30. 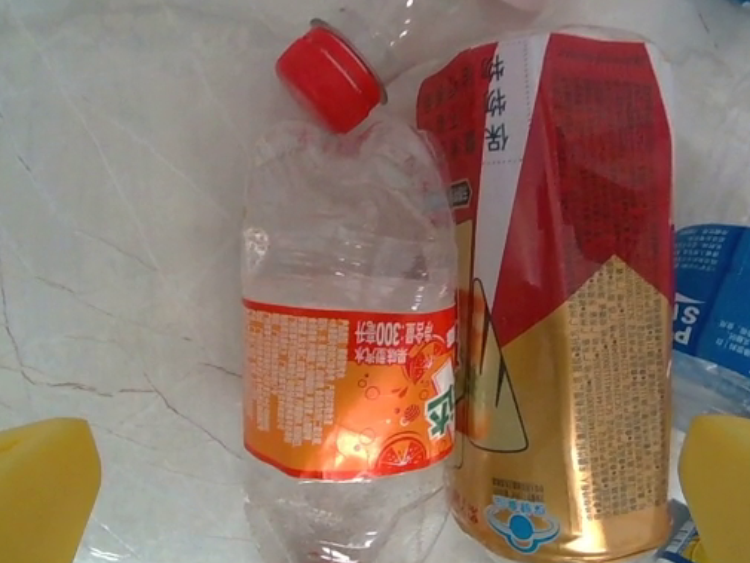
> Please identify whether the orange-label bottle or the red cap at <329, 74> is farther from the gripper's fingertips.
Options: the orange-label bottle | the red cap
the red cap
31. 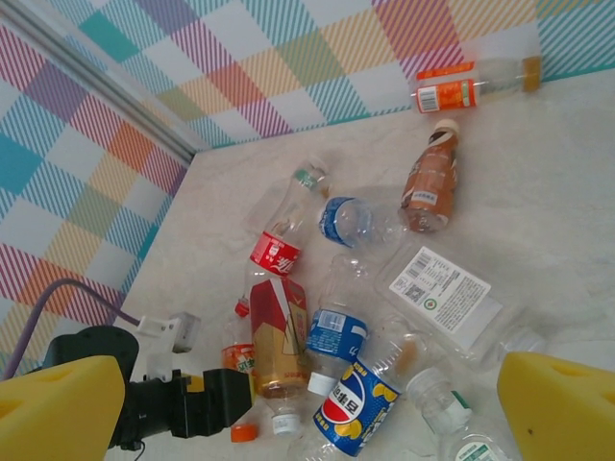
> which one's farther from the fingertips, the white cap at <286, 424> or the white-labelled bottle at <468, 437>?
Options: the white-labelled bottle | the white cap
the white cap
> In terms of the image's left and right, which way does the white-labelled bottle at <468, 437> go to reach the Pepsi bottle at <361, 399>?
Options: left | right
left
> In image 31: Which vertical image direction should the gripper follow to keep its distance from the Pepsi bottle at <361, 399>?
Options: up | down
up
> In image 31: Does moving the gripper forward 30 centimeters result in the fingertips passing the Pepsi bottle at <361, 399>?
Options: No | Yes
Yes
